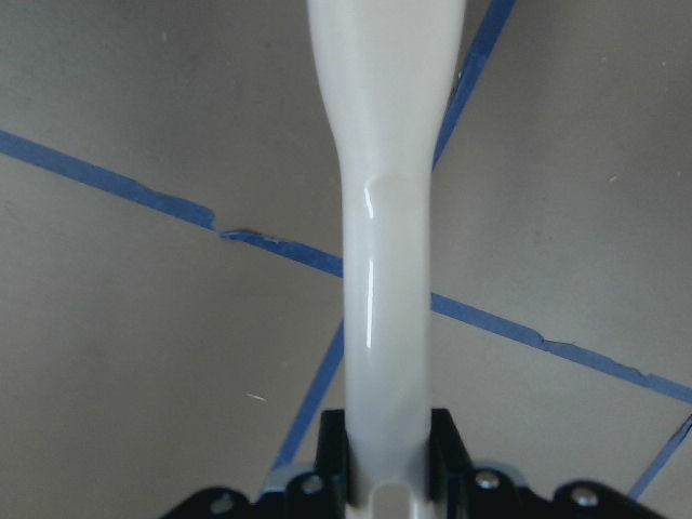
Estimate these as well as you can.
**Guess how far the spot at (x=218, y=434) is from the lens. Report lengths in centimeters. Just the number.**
28.8

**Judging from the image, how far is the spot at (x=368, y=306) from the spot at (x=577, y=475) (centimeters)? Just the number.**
27.4

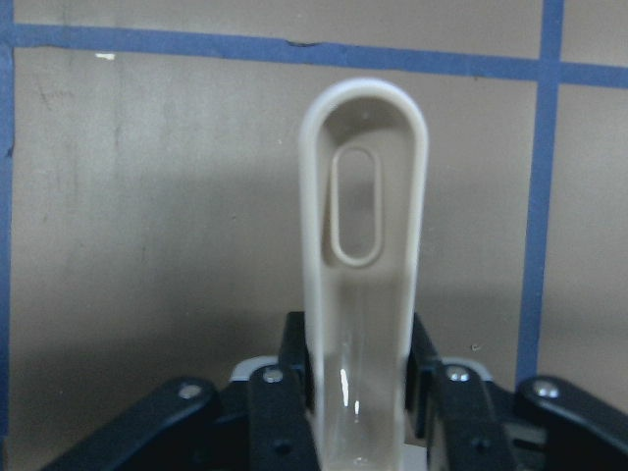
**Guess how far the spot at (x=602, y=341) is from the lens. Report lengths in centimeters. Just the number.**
20.7

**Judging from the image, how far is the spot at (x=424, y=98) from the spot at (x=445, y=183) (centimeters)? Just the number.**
4.0

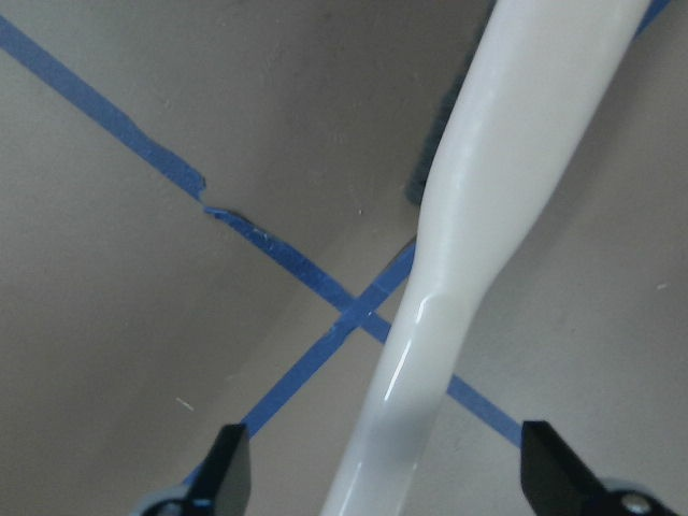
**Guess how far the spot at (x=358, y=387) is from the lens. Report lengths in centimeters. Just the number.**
23.3

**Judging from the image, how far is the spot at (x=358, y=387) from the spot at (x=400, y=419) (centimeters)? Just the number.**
7.8

